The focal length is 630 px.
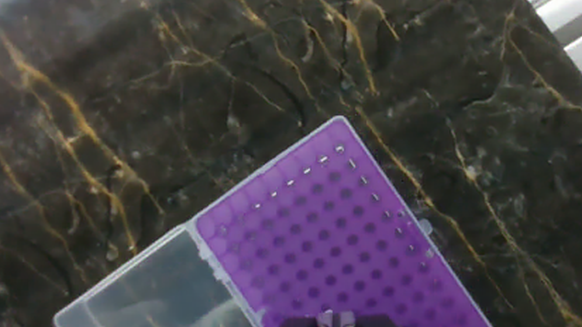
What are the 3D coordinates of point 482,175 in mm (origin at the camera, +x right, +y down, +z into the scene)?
(94, 6, 307)

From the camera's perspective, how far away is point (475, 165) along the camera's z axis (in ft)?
1.01

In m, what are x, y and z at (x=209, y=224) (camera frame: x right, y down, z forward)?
(-0.035, 0.027, 0.282)

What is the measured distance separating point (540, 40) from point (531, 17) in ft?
0.04

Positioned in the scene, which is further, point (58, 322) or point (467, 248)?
point (58, 322)

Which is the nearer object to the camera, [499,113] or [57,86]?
[499,113]

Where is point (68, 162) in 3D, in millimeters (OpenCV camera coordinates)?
(-113, -1, 337)

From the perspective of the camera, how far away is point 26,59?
0.34 m

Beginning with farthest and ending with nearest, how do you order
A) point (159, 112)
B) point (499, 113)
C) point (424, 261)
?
1. point (159, 112)
2. point (499, 113)
3. point (424, 261)

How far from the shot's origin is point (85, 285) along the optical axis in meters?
0.34

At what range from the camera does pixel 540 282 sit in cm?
30.6

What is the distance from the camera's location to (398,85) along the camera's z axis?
310 mm

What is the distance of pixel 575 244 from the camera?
0.30 metres

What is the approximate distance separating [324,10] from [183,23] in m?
0.07

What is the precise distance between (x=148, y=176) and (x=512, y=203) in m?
0.18

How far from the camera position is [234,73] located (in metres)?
0.32

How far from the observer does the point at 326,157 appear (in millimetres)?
273

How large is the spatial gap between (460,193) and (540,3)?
3.95 inches

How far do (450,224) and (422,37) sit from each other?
94 mm

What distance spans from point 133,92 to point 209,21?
0.173ft

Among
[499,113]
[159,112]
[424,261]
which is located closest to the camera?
[424,261]

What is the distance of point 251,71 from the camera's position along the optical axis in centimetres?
32.1

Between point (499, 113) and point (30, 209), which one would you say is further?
point (30, 209)
